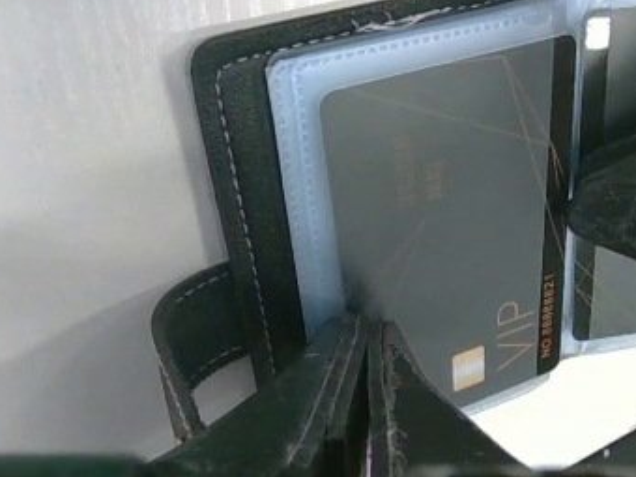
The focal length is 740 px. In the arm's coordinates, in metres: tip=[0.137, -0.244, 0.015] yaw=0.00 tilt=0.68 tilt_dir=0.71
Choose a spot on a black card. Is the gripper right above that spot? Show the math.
Black card: pixel (448, 156)
Spot straight below the gripper: (348, 310)
Gap right in the picture: about 0.018 m
Gap up in the picture: about 0.034 m
Picture right, in the arm's axes = (cos(yaw), sin(yaw)) = (cos(0.00), sin(0.00)) = (1.000, 0.000)
Picture up, in the arm's axes = (-sin(yaw), cos(yaw)) = (0.000, 1.000)
Move = gap right * picture right + gap up * picture up = 0.018 * (1.000, 0.000) + 0.034 * (0.000, 1.000) = (0.018, 0.034) m
Goal = tip + move = (0.137, -0.244) + (0.018, 0.034) = (0.155, -0.210) m
Distance to move = sqrt(0.018^2 + 0.034^2) = 0.038 m
Lined up (within 0.02 m)? 0.038 >= 0.02, so no
